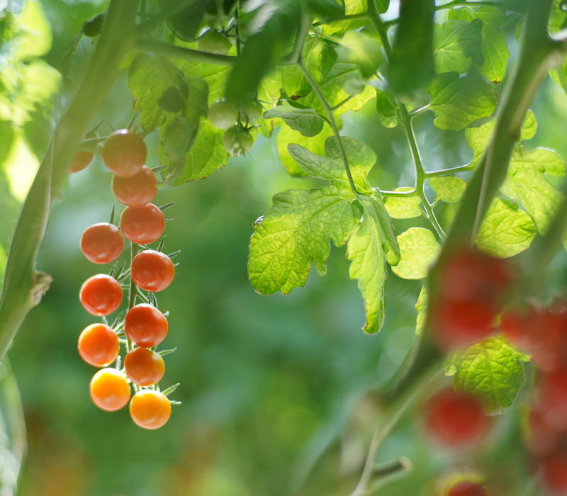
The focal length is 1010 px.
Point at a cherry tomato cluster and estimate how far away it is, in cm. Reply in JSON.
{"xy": [134, 278], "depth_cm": 60.9}
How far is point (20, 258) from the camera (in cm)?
48.7
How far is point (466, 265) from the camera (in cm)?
37.2
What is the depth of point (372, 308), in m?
0.570
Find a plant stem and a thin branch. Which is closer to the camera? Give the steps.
Plant stem: pixel (329, 117), depth: about 55.5 cm
Thin branch: pixel (183, 52), depth: about 49.7 cm
Depths: 49.7 < 55.5
Closer to the camera: thin branch
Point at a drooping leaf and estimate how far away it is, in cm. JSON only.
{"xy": [369, 266], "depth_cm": 57.7}
